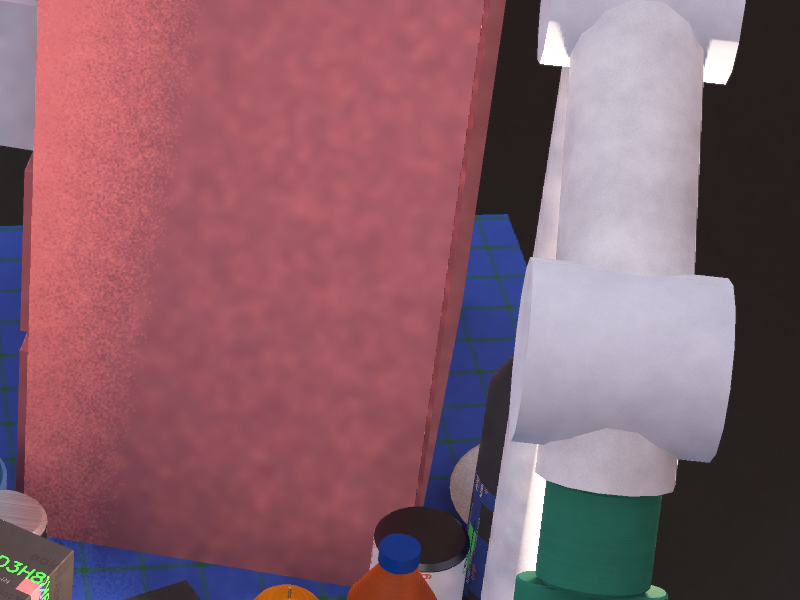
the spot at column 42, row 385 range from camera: 7.1 ft.
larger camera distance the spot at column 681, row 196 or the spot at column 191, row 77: The spot at column 191, row 77.
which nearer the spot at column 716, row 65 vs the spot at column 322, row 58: The spot at column 716, row 65.
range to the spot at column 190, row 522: 7.3 ft.
